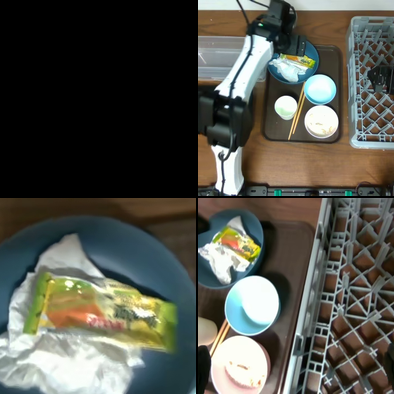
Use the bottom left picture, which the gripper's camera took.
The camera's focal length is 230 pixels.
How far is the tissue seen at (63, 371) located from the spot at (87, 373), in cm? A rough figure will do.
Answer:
2
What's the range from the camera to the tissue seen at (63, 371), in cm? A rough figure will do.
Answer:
20
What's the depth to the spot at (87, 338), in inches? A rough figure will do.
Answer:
8
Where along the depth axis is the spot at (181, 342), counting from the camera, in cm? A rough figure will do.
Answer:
21
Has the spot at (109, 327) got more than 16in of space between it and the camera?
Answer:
No.
